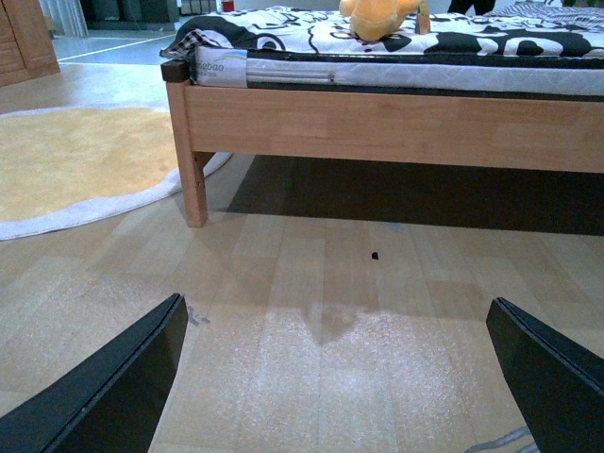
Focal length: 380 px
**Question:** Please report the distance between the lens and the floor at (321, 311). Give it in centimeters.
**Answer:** Maybe 82.7 cm.

